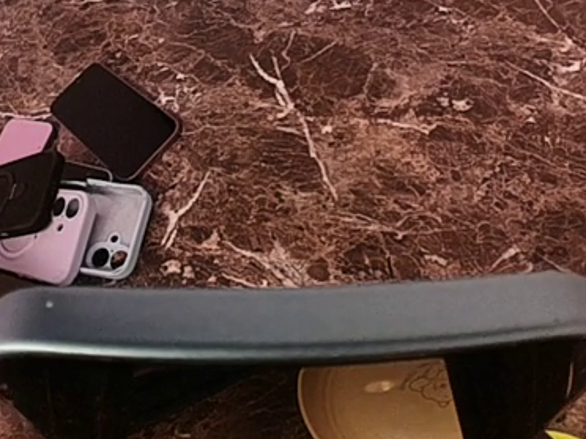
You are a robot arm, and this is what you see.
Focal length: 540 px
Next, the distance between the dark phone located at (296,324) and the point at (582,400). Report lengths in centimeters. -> 32.3 cm
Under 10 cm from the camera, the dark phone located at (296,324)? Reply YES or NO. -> YES
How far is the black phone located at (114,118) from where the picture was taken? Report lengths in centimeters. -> 46.4 cm
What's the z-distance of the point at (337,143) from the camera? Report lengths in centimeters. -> 41.4 cm
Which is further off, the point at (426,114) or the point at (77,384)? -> the point at (426,114)
